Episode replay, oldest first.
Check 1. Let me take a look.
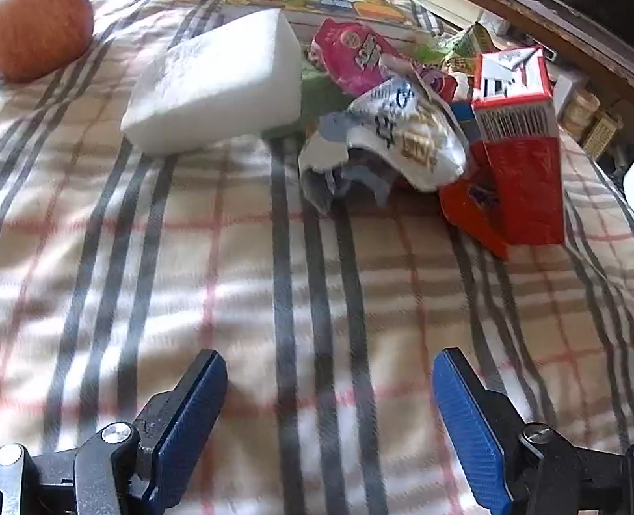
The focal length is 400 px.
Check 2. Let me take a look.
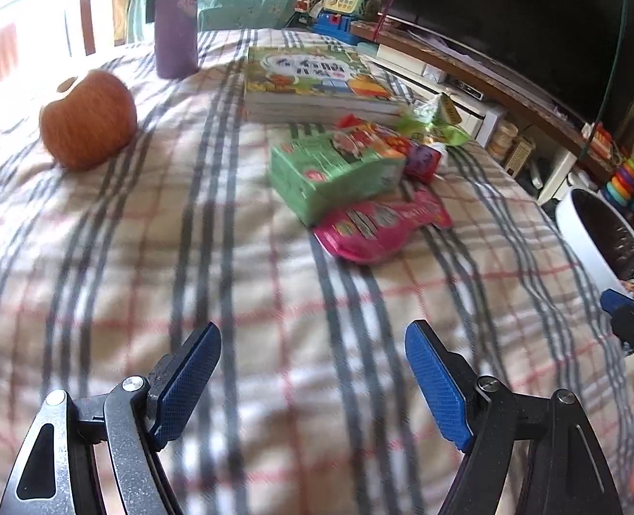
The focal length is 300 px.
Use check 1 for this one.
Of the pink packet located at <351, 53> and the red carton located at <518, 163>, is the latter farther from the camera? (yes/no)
No.
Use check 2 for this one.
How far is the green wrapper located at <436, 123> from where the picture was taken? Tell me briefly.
Approximately 267 mm.
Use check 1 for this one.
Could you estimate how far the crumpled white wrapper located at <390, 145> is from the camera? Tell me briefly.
I'd estimate 143 mm.
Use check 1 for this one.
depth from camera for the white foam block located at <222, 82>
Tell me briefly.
Around 143 mm.
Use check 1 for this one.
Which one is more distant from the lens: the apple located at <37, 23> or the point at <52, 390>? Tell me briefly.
The apple located at <37, 23> is deeper.
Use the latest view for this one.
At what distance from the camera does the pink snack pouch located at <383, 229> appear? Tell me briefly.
That's 177 mm.
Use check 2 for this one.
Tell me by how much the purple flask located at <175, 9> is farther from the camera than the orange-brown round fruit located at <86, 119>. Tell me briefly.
That's about 76 mm.
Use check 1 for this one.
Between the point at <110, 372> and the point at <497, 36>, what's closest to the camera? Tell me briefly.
The point at <110, 372> is closer.
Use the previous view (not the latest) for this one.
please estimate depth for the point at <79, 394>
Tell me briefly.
Around 110 mm.
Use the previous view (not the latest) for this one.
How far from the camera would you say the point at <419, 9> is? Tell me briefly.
Estimated at 407 mm.
